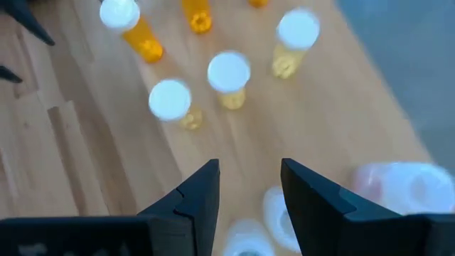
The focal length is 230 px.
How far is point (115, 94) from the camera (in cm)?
36.7
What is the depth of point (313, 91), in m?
0.202
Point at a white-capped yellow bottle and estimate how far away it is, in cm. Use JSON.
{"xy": [297, 28], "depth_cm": 14.8}
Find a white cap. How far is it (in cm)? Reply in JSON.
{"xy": [228, 70], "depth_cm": 14.6}
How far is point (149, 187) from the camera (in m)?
0.340
